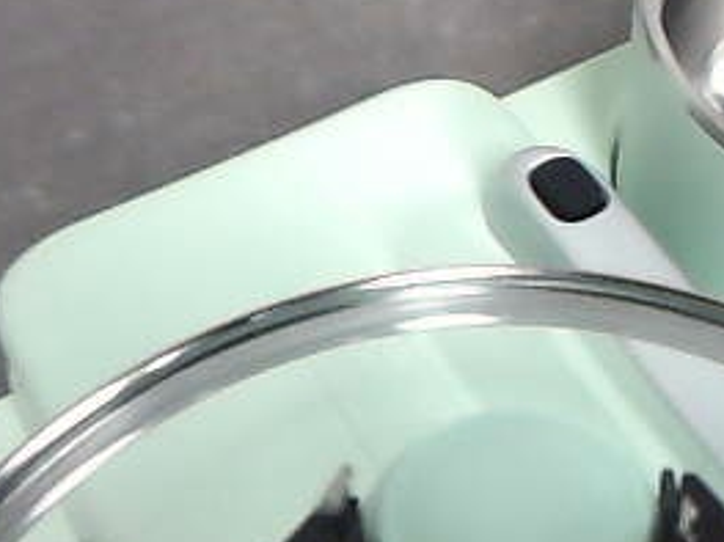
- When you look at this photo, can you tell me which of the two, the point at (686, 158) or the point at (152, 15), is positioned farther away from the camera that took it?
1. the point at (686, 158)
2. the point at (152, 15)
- 2
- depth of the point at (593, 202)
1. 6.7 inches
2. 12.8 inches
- 2
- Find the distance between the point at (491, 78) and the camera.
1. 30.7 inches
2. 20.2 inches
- 2
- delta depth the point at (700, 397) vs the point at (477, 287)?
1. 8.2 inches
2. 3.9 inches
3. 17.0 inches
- 2
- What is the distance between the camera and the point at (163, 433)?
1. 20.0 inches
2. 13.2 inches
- 2
